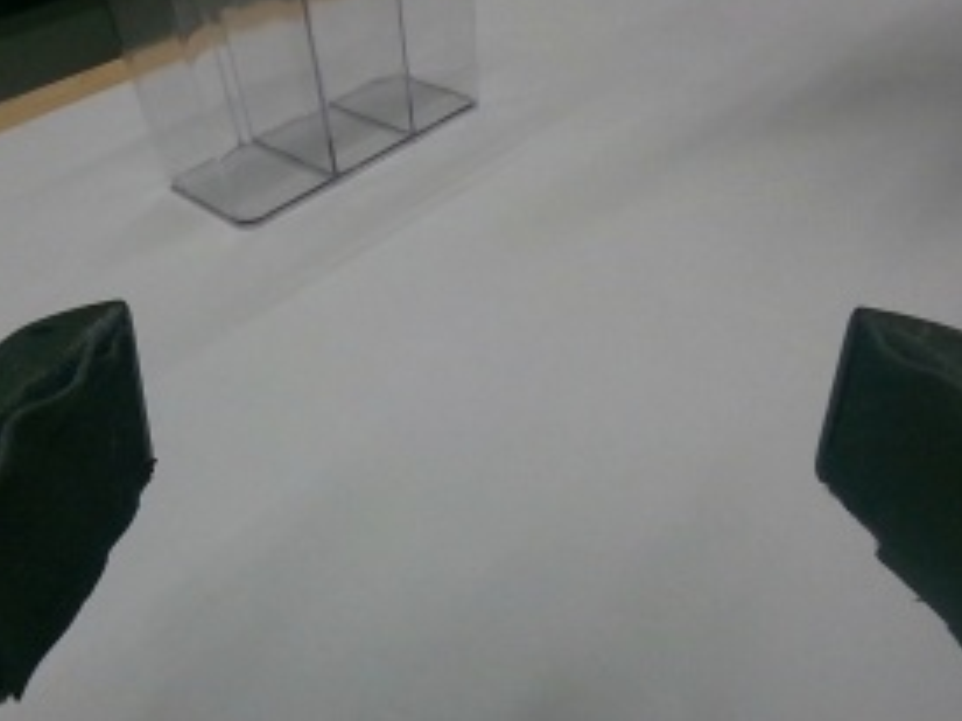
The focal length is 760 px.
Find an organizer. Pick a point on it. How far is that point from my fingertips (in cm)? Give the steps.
Where the fingertips would meet: at (464, 338), depth ~ 10.8 cm
Organizer: at (299, 47), depth ~ 25.6 cm
Forward = object depth - fingertip depth = 25.6 - 10.8 = 14.8 cm
Right of the fingertips ~ -4.9 cm
Down from the fingertips ~ -10.5 cm
Total distance = sqrt(forward**2 + right**2 + down**2) = sqrt(14.8**2 + (-4.9)**2 + (-10.5)**2) = 18.8 cm
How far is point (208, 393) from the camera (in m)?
0.213
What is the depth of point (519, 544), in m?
0.167
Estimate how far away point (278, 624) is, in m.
0.157
